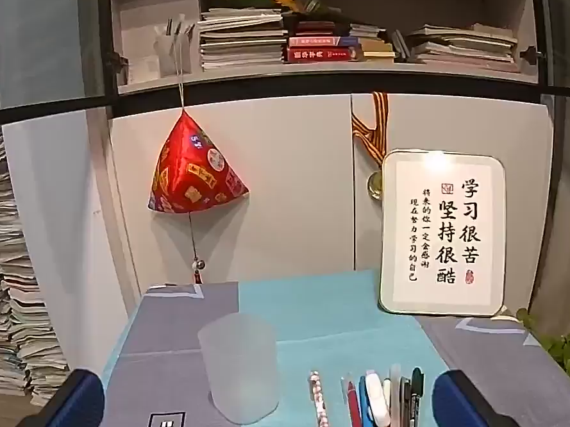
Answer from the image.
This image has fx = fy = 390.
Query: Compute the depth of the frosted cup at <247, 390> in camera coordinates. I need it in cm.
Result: 36.6 cm
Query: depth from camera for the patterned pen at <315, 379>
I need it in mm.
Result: 431 mm
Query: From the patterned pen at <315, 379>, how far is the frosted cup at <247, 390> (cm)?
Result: 9.8 cm
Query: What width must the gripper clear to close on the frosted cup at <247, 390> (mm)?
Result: 69 mm
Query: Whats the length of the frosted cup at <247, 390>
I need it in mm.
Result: 114 mm
